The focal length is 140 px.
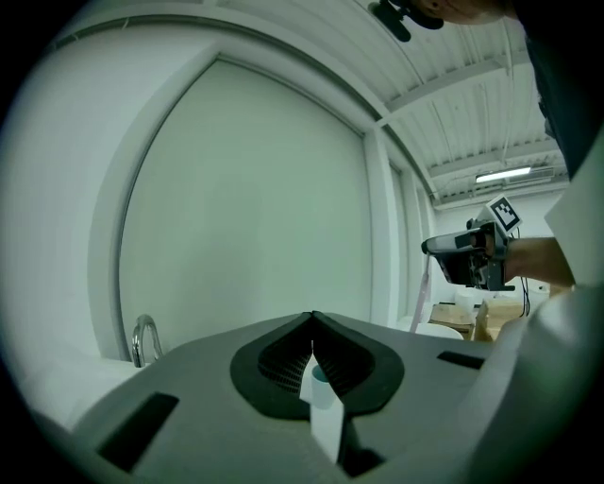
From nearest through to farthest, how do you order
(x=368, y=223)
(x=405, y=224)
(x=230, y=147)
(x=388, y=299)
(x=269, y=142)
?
(x=230, y=147) → (x=269, y=142) → (x=388, y=299) → (x=368, y=223) → (x=405, y=224)

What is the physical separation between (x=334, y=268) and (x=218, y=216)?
2.352 ft

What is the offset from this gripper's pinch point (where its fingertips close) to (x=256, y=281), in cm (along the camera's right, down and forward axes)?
(-22.3, 12.3, 49.8)

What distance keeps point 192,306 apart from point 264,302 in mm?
311

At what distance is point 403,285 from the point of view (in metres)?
1.596

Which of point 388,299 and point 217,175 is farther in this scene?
point 388,299

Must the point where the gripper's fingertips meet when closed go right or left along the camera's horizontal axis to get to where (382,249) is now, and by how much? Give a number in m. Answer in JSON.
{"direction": "right", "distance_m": 0.663}

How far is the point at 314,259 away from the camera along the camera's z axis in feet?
2.651

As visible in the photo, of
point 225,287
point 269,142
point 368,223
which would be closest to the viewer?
point 225,287

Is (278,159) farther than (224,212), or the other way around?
(278,159)

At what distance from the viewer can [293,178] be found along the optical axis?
0.774 m

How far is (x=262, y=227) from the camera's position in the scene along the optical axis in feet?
2.133

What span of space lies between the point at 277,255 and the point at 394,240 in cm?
102.8

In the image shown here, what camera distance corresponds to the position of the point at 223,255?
540 mm

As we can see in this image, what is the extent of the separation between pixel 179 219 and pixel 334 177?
3.191 ft

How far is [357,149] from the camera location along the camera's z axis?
4.104 ft

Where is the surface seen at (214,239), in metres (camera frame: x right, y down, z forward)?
(-0.366, -0.009, 0.526)

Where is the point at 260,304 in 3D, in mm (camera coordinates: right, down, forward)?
(-199, 289, 608)

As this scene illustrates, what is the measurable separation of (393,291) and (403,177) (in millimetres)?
1861

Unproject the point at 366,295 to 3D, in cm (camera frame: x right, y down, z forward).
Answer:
(52.0, 44.6, 109.1)

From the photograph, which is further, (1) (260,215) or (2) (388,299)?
(2) (388,299)

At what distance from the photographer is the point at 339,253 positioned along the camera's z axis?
93.0 centimetres

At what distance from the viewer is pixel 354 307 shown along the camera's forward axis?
3.232ft

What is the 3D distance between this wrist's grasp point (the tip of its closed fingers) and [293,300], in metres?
0.650

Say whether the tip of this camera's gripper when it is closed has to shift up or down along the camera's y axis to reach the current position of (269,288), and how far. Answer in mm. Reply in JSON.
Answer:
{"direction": "down", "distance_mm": 167}

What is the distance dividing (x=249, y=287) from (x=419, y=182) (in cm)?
319.5

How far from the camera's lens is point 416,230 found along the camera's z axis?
1.724 m
